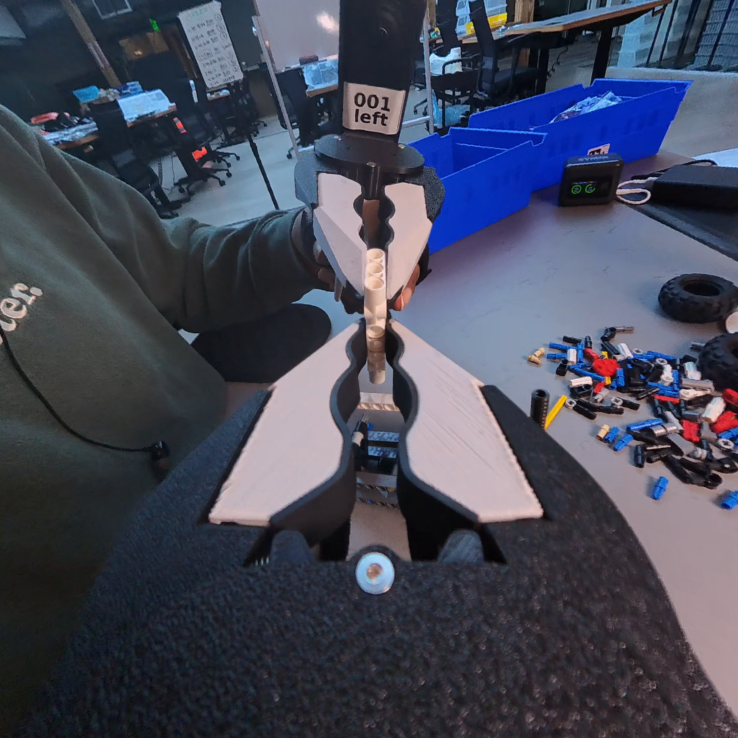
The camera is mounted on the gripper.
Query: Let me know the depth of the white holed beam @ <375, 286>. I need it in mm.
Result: about 124mm
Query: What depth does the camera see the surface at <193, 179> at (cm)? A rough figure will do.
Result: about 424cm
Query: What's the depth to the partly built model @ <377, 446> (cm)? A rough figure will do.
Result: about 27cm
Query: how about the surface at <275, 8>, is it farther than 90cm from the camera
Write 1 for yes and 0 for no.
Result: 1
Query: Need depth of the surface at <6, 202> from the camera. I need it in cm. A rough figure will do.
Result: about 23cm
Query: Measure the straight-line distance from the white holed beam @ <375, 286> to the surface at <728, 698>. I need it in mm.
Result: about 243mm
